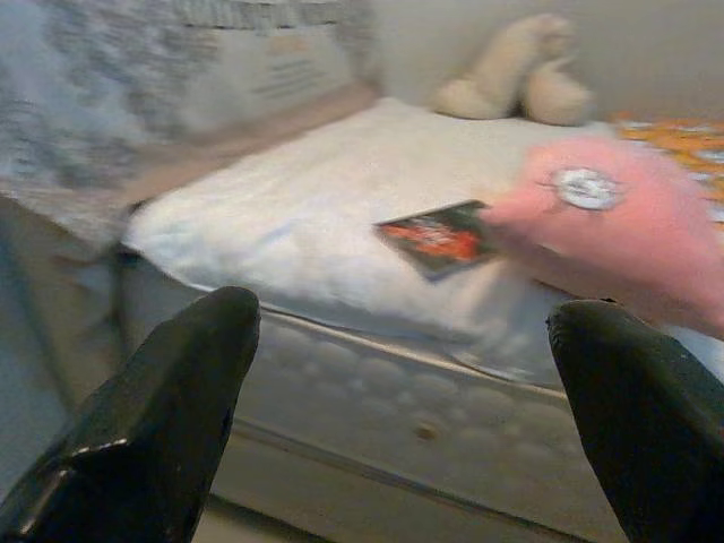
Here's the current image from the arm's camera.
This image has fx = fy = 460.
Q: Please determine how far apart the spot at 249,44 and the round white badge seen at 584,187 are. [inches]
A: about 32.2 inches
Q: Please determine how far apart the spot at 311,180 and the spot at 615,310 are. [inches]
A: about 30.9 inches
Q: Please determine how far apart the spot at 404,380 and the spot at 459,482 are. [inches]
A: about 6.6 inches
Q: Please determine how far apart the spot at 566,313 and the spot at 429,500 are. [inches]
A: about 24.8 inches
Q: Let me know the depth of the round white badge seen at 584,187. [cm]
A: about 48.2 centimeters
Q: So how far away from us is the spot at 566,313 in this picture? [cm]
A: about 9.4 centimeters
